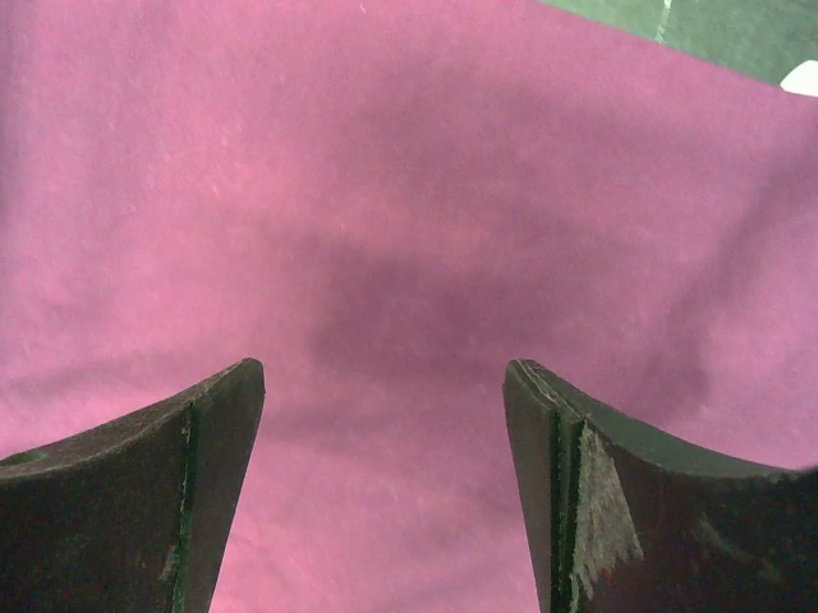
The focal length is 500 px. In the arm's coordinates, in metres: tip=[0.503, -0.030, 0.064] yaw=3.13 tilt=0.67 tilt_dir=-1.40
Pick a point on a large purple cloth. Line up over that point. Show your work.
Large purple cloth: pixel (385, 198)
Where the gripper would land: (402, 327)
Gap right in the picture ≈ -0.007 m
Gap up in the picture ≈ 0.048 m
Picture right, in the arm's axes = (cos(yaw), sin(yaw)) = (cos(3.13), sin(3.13)) = (-1.000, 0.012)
Picture up, in the arm's axes = (-sin(yaw), cos(yaw)) = (-0.012, -1.000)
Move = gap right * picture right + gap up * picture up = -0.007 * (-1.000, 0.012) + 0.048 * (-0.012, -1.000) = (0.006, -0.048) m
Goal = tip + move = (0.503, -0.030) + (0.006, -0.048) = (0.509, -0.078) m
Distance to move = sqrt(0.006^2 + (-0.048)^2) = 0.048 m
Lined up already (within 0.02 m)? 0.048 >= 0.02, so no
